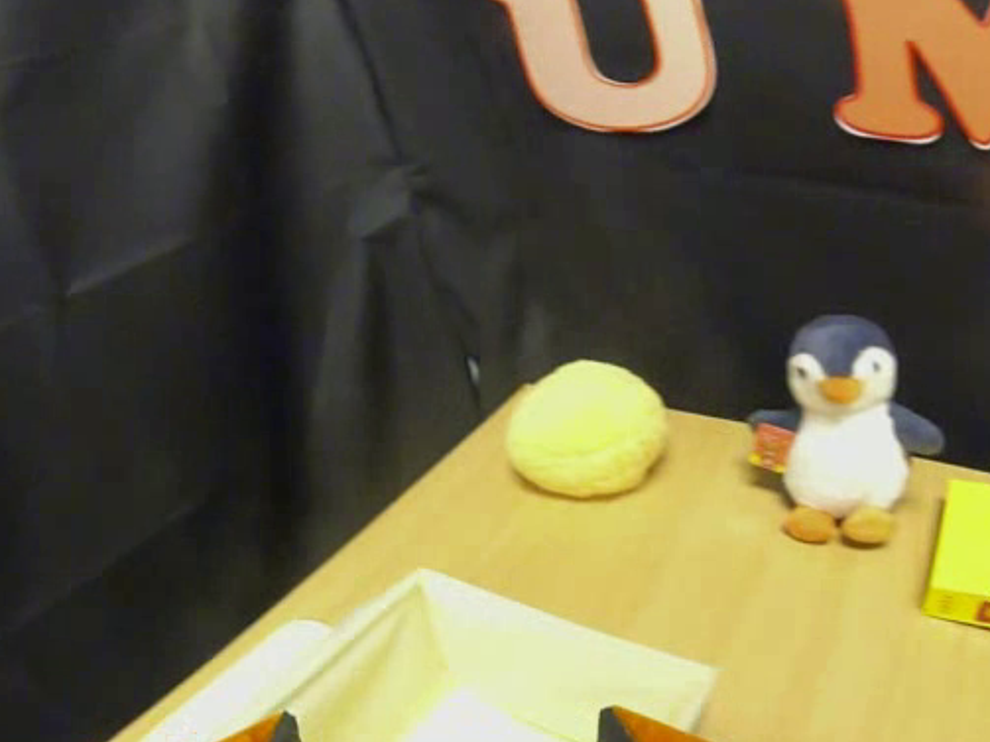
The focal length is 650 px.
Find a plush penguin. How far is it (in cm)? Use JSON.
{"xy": [859, 432], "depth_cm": 50.5}
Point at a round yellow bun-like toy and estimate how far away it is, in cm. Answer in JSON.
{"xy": [587, 432], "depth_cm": 64.1}
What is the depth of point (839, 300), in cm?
67.3
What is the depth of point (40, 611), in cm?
80.4
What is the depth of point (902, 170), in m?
0.51
